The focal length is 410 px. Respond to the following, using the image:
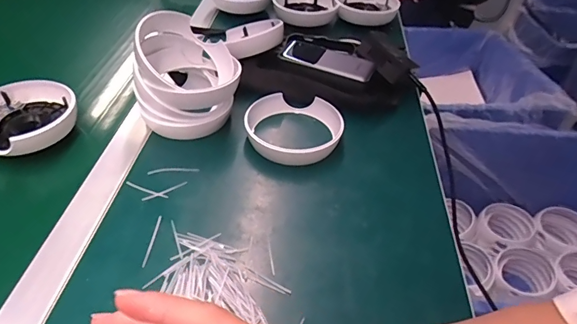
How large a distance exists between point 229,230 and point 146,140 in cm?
17.5

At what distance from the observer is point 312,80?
0.545 metres

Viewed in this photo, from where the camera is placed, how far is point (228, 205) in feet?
1.376

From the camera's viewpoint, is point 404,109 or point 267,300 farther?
point 404,109

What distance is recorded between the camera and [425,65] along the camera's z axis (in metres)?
1.282

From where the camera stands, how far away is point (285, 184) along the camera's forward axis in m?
0.451

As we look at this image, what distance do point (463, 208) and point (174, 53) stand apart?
73.2 centimetres

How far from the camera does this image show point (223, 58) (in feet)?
1.694

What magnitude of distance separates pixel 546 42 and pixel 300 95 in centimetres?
226.2

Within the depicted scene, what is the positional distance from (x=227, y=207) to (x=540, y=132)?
743 mm

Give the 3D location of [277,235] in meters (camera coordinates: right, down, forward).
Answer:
(-0.011, 0.072, 0.395)

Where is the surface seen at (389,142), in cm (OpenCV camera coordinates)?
(12.5, -2.4, 50.8)

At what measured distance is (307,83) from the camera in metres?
0.546

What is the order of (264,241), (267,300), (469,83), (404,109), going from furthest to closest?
(469,83)
(404,109)
(264,241)
(267,300)

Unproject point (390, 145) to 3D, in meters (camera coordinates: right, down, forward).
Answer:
(0.126, -0.020, 0.506)

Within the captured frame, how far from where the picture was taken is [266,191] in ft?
1.443

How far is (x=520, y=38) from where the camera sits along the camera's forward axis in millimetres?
2220

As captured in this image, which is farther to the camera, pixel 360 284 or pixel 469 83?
pixel 469 83

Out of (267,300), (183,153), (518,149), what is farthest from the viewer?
(518,149)

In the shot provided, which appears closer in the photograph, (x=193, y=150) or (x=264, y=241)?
(x=264, y=241)

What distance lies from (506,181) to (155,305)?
0.919m

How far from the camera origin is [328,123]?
0.525 metres

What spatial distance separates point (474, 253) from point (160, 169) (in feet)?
2.270
